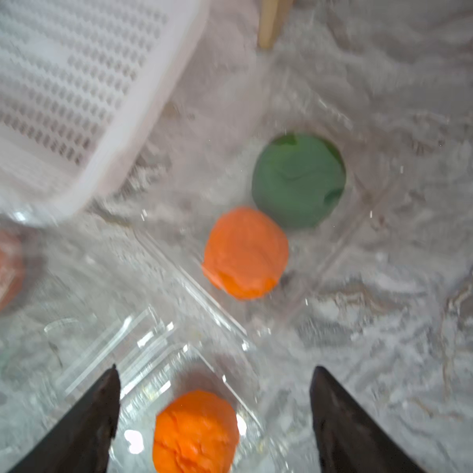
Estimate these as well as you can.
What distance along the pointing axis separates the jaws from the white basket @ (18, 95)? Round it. 23 cm
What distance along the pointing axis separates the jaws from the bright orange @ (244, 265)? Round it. 10 cm
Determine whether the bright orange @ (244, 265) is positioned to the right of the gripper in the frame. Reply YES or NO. YES
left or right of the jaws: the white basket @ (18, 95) Left
